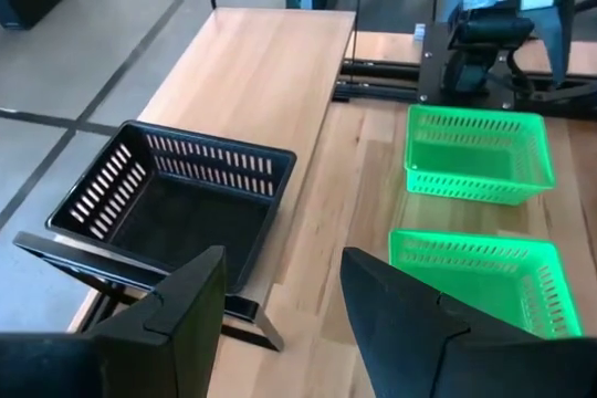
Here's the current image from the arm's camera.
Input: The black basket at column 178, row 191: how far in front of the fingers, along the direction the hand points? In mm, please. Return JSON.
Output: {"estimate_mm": 205}
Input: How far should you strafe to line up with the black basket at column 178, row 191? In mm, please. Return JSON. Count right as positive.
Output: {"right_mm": -81}
